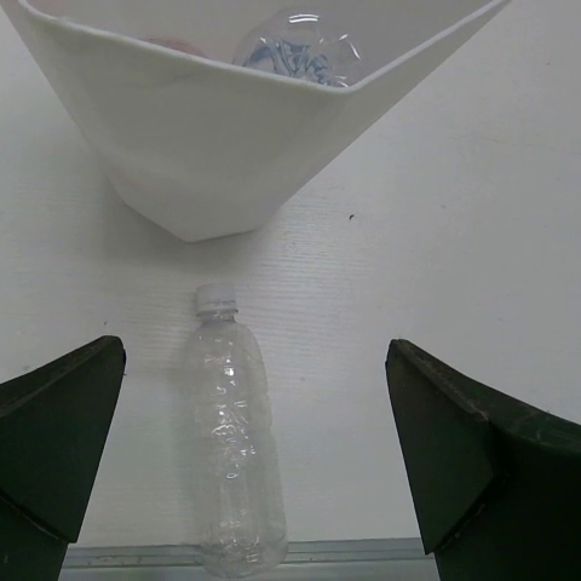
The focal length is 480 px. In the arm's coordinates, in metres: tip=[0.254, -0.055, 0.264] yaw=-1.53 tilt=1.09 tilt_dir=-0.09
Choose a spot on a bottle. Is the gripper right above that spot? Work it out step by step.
Bottle: at (239, 511)
Going straight down, the gripper lands at: (194, 371)
Offset right in the image ≈ 0.039 m
Offset up in the image ≈ -0.112 m
Image right, in the arm's axes = (cos(yaw), sin(yaw)) = (cos(-1.53), sin(-1.53)) = (0.041, -0.999)
Image up, in the arm's axes = (-sin(yaw), cos(yaw)) = (0.999, 0.041)
Move = offset right × image right + offset up × image up = 0.039 × (0.041, -0.999) + (-0.112) × (0.999, 0.041) = (-0.110, -0.044) m
Target = tip + move = (0.254, -0.055) + (-0.110, -0.044) = (0.144, -0.099) m
Length of the move = √((-0.110)² + (-0.044)²) = 0.118 m
Lined up (within 0.02 m)? 0.118 ≥ 0.02, so no
